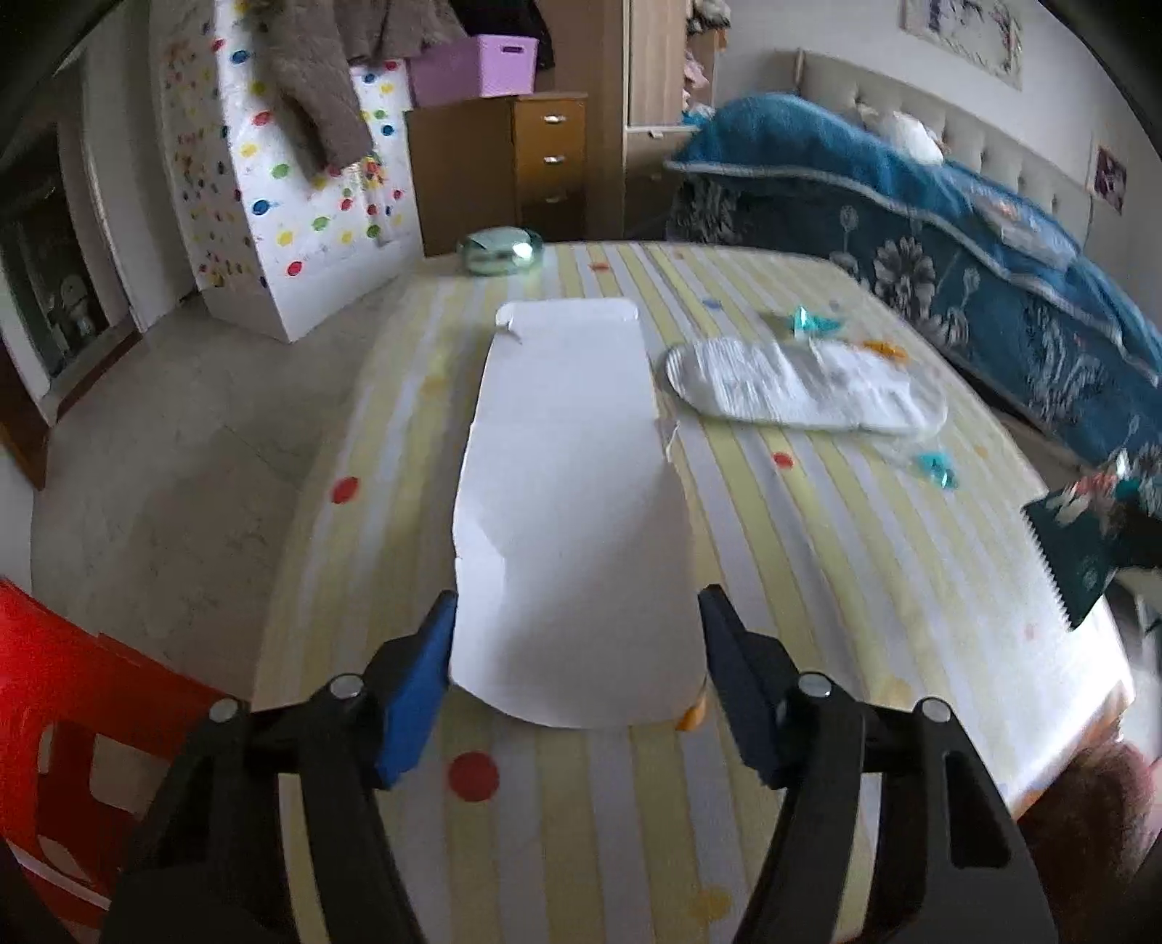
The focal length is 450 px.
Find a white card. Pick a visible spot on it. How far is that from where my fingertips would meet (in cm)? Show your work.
Where the fingertips would meet: at (578, 607), depth ~ 13.1 cm
White card: at (567, 465), depth ~ 16.6 cm
Forward = object depth - fingertip depth = 16.6 - 13.1 = 3.5 cm
Right of the fingertips ~ -0.4 cm
Down from the fingertips ~ -4.4 cm
Distance = sqrt(forward**2 + right**2 + down**2) = sqrt(3.5**2 + (-0.4)**2 + (-4.4)**2) = 5.6 cm
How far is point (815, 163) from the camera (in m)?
0.344
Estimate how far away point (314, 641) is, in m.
0.130
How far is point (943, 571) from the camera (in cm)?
14.3
